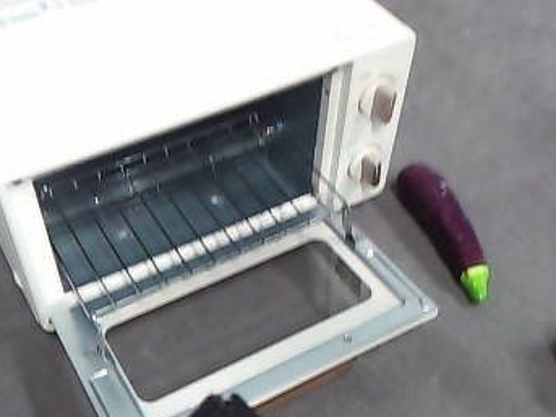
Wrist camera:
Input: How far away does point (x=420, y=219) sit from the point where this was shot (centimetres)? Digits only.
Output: 74.2
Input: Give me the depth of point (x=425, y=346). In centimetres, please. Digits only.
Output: 65.4
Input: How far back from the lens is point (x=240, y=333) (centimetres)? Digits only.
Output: 65.2
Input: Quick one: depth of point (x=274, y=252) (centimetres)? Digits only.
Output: 68.9
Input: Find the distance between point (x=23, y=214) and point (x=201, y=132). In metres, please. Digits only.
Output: 0.265
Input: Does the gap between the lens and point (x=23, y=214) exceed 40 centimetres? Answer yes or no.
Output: yes
